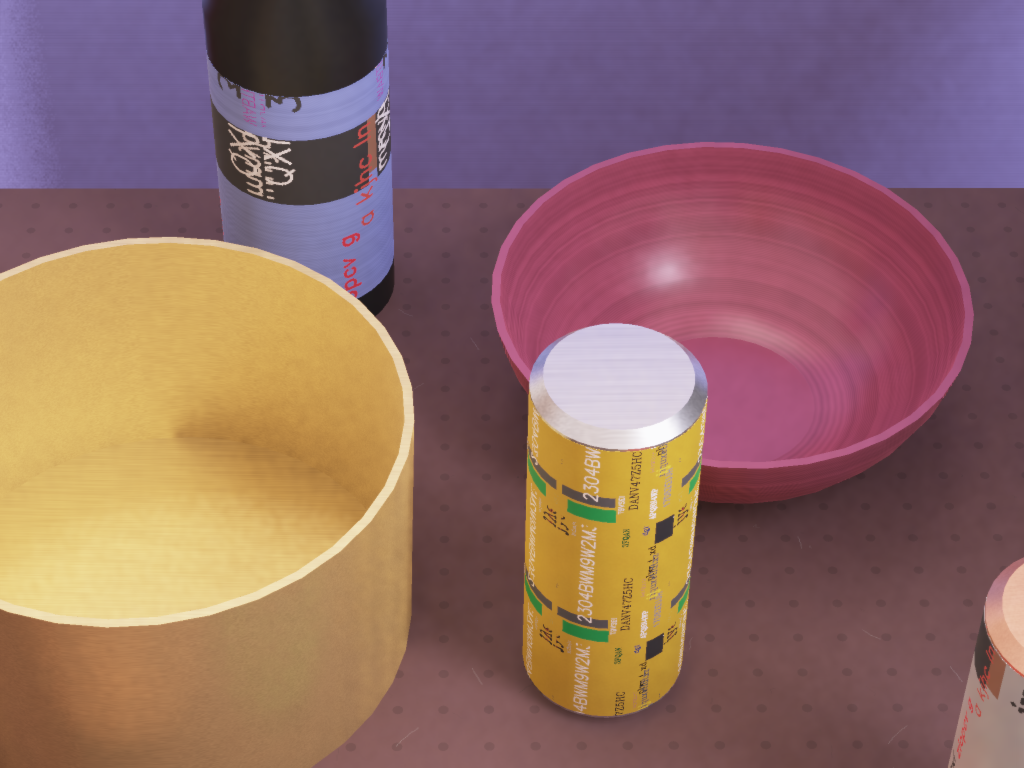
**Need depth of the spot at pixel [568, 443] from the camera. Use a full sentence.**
By my estimate, the spot at pixel [568, 443] is 71.3cm from the camera.

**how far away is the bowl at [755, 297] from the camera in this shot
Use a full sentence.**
The distance from the camera to the bowl at [755, 297] is 93.1cm.

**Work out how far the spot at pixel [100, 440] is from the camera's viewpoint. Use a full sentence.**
The camera is separated from the spot at pixel [100, 440] by 87.7cm.

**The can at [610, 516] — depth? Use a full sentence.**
The can at [610, 516] has a depth from the camera of 72.8cm.

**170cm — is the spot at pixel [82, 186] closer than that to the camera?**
yes

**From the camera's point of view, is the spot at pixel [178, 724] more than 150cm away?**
no

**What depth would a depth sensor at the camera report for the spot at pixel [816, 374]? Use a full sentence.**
The estimated depth of the spot at pixel [816, 374] from the camera is 91.0cm.

